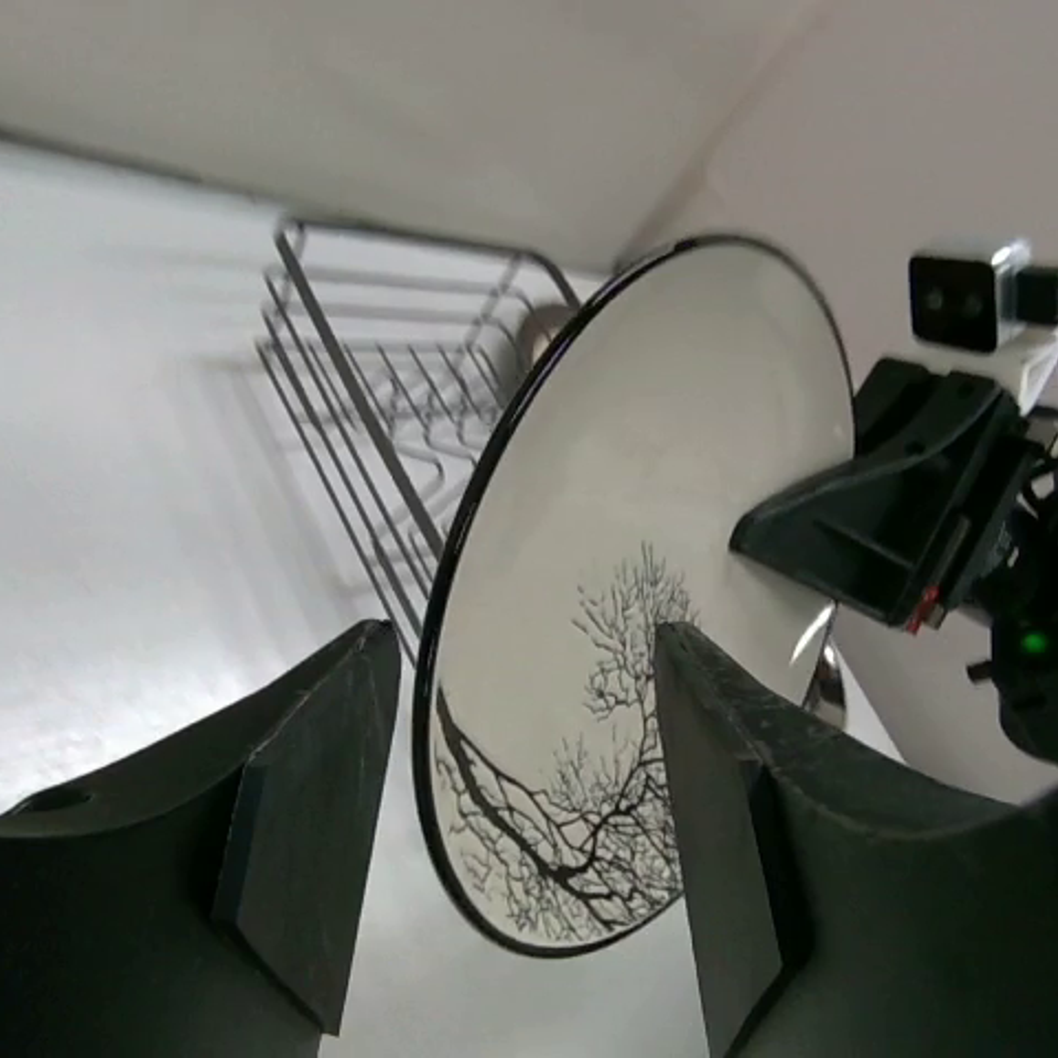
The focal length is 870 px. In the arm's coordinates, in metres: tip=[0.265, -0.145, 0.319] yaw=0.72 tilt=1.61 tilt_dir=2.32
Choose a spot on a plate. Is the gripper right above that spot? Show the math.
Plate: pixel (691, 395)
Where the gripper would land: (78, 1008)
Gap right in the image ≈ 0.053 m
Gap up in the image ≈ 0.103 m
Image right, in the arm's axes = (cos(yaw), sin(yaw)) = (cos(0.72), sin(0.72)) = (0.752, 0.659)
Image up, in the arm's axes = (-sin(yaw), cos(yaw)) = (-0.659, 0.752)
Move = gap right * image right + gap up * image up = 0.053 * (0.752, 0.659) + 0.103 * (-0.659, 0.752) = (-0.028, 0.112) m
Goal = tip + move = (0.265, -0.145) + (-0.028, 0.112) = (0.237, -0.033) m
Length of the move = sqrt((-0.028)^2 + 0.112^2) = 0.115 m
Lined up (within 0.02 m)? 0.115 >= 0.02, so no
